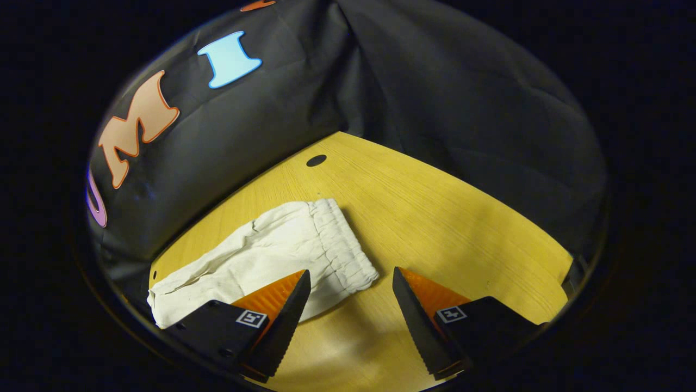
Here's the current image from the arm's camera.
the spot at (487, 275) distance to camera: 12.2cm.
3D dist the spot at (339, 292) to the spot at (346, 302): 1.6cm.
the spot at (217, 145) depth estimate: 41.1cm.
